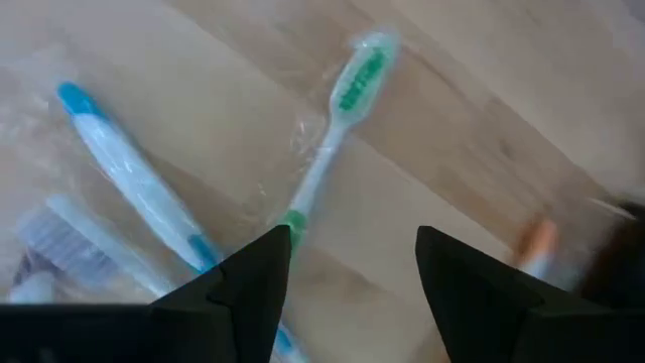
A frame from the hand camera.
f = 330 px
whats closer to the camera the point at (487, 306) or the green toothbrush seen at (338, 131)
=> point at (487, 306)
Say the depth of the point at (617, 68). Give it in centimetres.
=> 12.4
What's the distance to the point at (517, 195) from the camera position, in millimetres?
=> 130
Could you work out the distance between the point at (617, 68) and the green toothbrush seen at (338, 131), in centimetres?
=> 11.1
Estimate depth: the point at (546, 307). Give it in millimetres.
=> 57
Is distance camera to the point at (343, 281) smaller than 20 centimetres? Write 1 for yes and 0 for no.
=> 1
